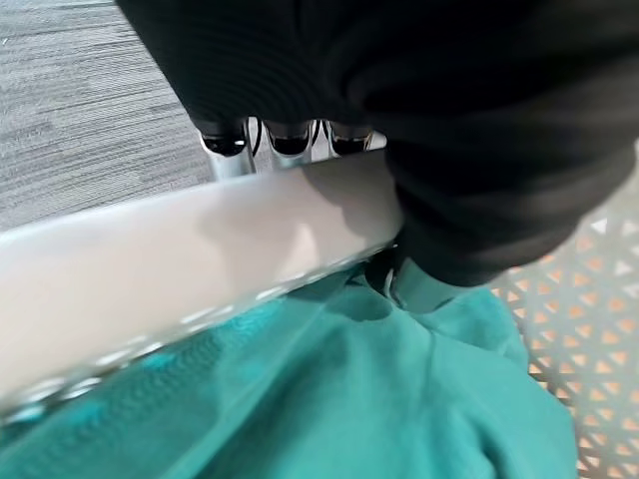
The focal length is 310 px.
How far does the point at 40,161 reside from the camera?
22.49 inches

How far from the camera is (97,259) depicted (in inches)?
2.64

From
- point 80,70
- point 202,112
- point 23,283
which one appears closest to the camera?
point 23,283

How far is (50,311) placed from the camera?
0.212 ft

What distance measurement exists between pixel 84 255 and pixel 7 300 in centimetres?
1.6

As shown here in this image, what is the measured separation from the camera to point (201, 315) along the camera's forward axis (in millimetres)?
79

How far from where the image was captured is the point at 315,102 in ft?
0.247

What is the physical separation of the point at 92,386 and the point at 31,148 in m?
0.705

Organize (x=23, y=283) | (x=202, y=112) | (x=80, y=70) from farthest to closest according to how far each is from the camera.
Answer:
(x=80, y=70)
(x=202, y=112)
(x=23, y=283)

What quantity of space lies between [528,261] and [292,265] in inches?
2.34

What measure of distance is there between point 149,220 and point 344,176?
0.050m

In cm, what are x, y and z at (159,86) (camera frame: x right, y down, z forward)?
(-34.7, -35.4, 64.9)

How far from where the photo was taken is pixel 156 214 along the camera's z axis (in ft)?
0.237

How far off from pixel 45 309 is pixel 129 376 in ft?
0.135

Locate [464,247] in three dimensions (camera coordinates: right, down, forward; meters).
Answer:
(0.033, -0.002, 0.074)

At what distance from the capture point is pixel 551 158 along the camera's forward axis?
0.052 meters

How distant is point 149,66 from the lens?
25.05 inches

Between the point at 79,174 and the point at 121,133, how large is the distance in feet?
0.371

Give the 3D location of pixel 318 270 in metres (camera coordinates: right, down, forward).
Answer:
(-0.002, 0.004, 0.089)

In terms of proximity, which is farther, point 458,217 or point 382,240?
point 382,240

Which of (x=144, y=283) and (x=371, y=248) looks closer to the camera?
(x=144, y=283)

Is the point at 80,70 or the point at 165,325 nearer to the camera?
the point at 165,325

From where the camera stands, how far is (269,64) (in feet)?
0.213
